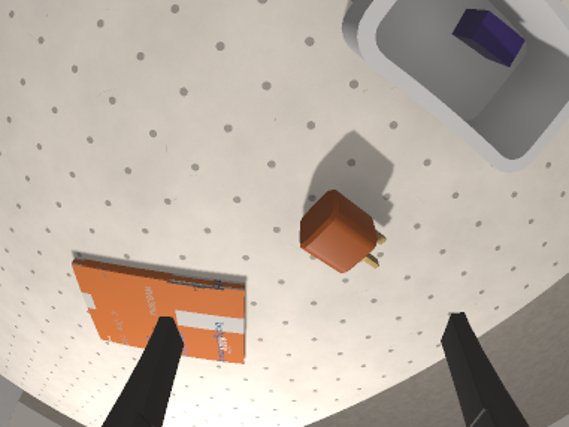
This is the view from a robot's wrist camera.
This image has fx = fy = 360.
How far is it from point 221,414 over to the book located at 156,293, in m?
Looks like 0.268 m.
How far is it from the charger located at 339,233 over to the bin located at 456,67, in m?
Looks like 0.134 m.
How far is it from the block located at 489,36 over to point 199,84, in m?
Looks like 0.180 m.
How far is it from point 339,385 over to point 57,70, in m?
Looks like 0.437 m.
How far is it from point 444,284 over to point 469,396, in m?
Looks like 0.224 m.
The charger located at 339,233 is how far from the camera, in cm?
Maybe 22.9 cm.
